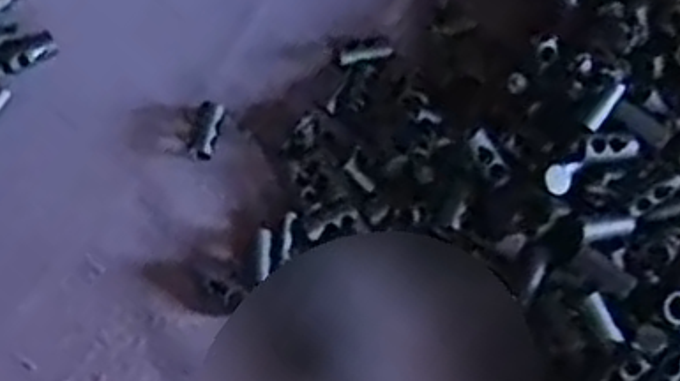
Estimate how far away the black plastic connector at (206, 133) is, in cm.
34.9
